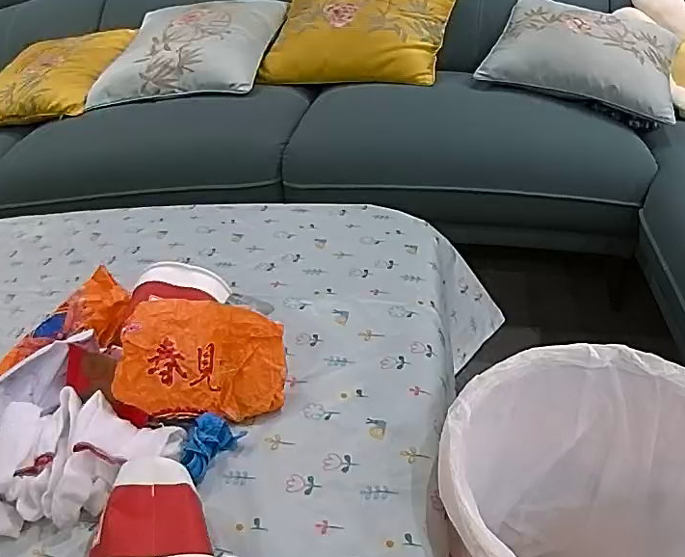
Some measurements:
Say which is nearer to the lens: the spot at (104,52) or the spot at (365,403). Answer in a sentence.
The nearer one is the spot at (365,403).
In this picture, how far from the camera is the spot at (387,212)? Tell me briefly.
27.5 inches.
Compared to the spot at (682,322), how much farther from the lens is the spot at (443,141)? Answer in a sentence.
I'd say 12.1 inches.
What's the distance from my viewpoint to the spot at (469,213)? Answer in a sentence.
Its depth is about 43.4 inches.
